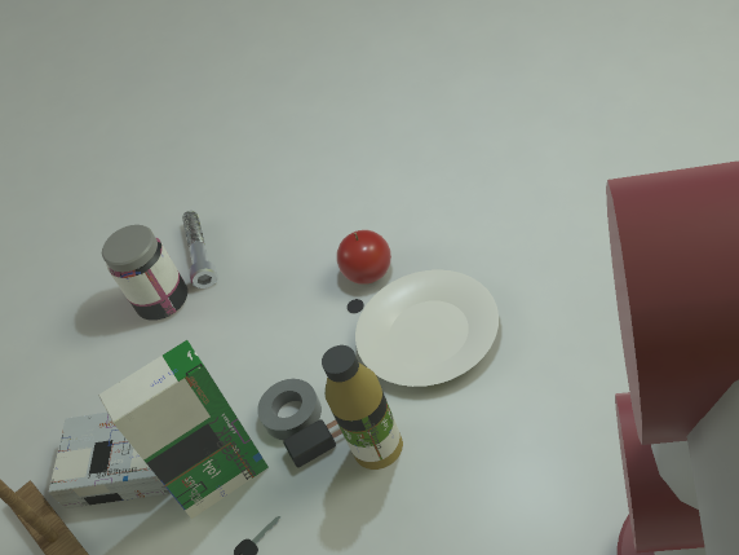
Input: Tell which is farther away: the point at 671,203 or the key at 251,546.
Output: It's the key at 251,546.
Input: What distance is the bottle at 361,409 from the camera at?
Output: The bottle at 361,409 sits about 853 mm away.
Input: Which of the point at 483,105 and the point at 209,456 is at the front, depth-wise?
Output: The point at 209,456 is closest.
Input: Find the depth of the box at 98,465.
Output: Maybe 966 mm.
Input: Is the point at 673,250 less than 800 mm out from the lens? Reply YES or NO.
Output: YES
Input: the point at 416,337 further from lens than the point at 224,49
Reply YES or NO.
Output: NO
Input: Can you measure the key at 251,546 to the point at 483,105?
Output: ~627 mm
